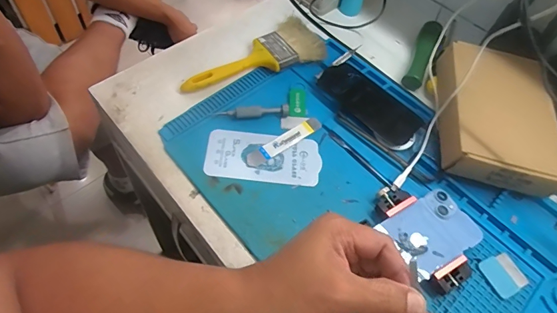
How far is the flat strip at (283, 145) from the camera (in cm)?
51.0
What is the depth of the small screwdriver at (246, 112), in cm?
53.0
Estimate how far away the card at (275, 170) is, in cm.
49.5
